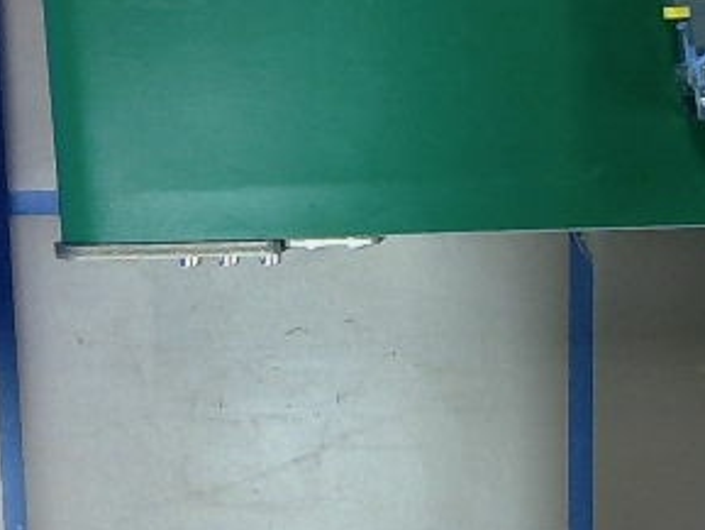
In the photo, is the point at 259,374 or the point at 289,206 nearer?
the point at 289,206

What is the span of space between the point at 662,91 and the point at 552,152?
0.043 metres

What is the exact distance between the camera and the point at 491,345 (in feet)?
1.529

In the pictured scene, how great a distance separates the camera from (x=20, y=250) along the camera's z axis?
0.486 metres

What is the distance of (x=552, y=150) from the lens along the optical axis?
38.4 centimetres

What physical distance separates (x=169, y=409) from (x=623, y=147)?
0.223 metres

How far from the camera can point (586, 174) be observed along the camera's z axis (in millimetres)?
383

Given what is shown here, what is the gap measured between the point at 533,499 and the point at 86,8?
26.0 cm

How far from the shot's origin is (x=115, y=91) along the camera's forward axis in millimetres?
400

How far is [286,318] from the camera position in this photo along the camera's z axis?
0.476 meters

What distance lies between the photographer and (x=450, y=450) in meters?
0.475

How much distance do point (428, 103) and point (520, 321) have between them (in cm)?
11.8

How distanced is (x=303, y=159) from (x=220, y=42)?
0.159 feet

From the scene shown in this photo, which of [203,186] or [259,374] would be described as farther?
[259,374]

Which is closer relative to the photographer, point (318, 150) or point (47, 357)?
point (318, 150)

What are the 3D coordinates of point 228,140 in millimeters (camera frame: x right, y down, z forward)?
(-42, -43, 398)

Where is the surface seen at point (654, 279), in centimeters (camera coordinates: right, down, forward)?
(12.3, 0.6, 45.3)

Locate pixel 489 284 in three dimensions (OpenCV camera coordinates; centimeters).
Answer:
(5.6, 0.8, 46.3)

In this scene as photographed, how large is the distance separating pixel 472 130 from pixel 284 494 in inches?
7.40

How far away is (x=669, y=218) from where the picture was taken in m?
0.381

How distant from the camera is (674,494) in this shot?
1.526 ft
